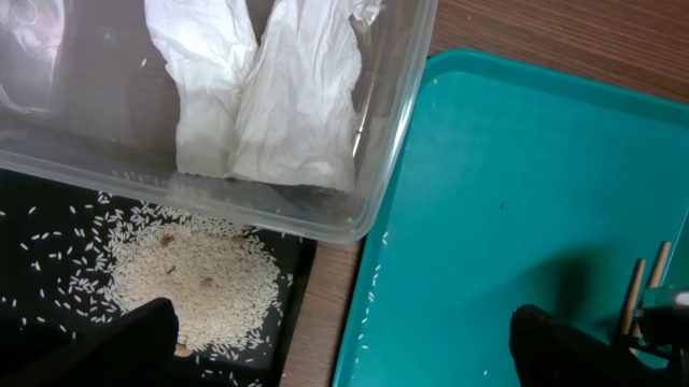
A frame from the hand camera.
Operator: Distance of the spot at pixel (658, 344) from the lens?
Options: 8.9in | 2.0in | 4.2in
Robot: 8.9in
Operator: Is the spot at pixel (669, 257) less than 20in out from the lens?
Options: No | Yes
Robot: Yes
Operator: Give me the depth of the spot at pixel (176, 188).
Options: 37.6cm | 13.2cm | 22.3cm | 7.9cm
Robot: 22.3cm
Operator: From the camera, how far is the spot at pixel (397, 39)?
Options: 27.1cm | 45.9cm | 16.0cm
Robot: 27.1cm
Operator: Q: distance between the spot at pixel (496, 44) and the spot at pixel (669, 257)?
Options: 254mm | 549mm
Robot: 254mm
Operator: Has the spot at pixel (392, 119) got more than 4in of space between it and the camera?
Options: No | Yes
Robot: Yes
